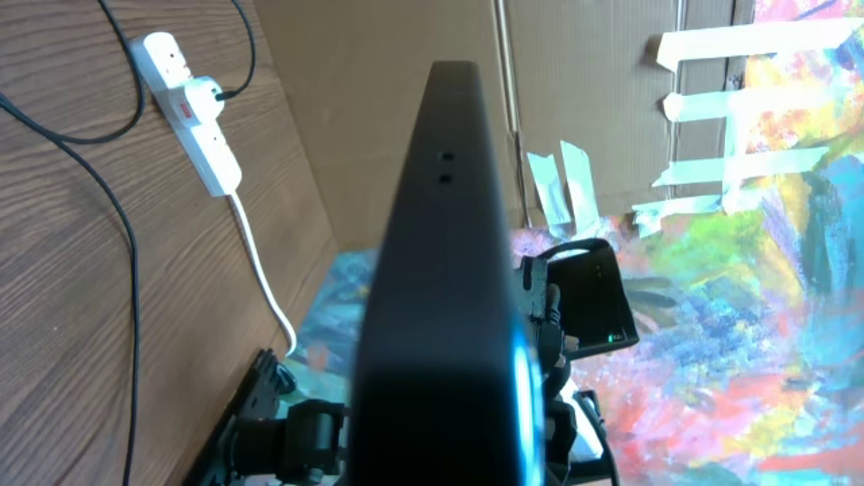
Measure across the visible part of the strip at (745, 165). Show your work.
Actual span ≈ 30.8 cm
Endpoints: (662, 175), (819, 158)
Span in pixels = √((819 - 662)² + (175 - 158)²) = 158 px
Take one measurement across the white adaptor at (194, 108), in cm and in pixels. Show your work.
Actual span ≈ 6.4 cm
Endpoints: (171, 123), (215, 97)
Span in pixels = √((215 - 171)² + (123 - 97)²) = 51 px
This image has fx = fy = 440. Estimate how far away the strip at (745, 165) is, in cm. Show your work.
Distance = focal length · actual span / span in pixels = 440 · 30.8 / 158 = 85.8 cm
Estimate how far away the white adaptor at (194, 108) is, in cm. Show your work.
Distance = focal length · actual span / span in pixels = 440 · 6.4 / 51 = 55.2 cm
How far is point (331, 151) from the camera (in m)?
0.927
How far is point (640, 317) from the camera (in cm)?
109.9
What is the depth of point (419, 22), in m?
0.796
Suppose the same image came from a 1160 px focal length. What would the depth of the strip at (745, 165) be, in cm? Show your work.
Distance = focal length · actual span / span in pixels = 1160 · 30.8 / 158 = 226.1 cm
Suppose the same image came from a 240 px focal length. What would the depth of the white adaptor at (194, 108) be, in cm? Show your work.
Distance = focal length · actual span / span in pixels = 240 · 6.4 / 51 = 30.1 cm
